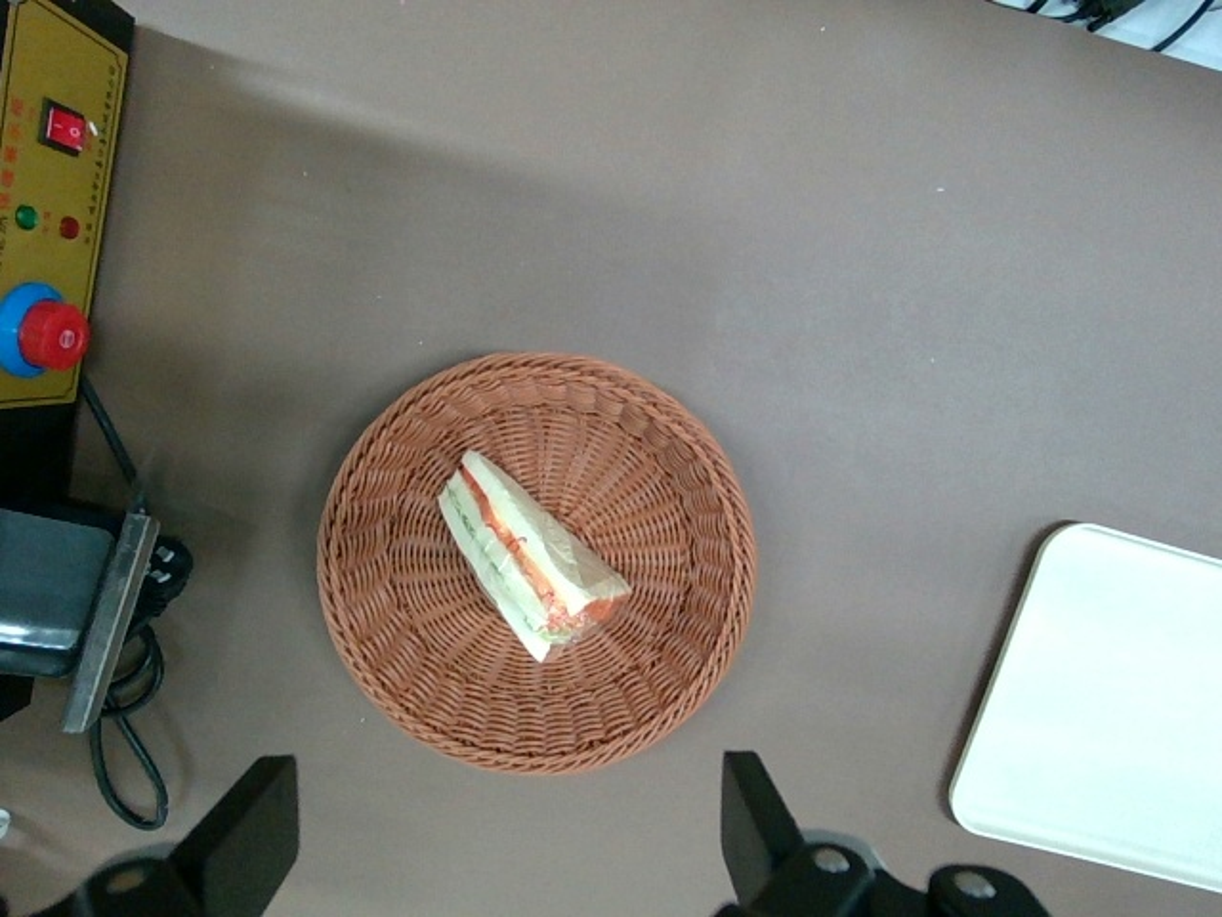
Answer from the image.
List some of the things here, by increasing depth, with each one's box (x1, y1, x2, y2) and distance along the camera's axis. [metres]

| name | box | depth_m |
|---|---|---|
| yellow control box | [0, 0, 132, 409] | 0.431 |
| wrapped sandwich | [439, 451, 630, 661] | 0.436 |
| brown wicker basket | [319, 353, 756, 774] | 0.528 |
| white tray | [951, 525, 1222, 890] | 0.590 |

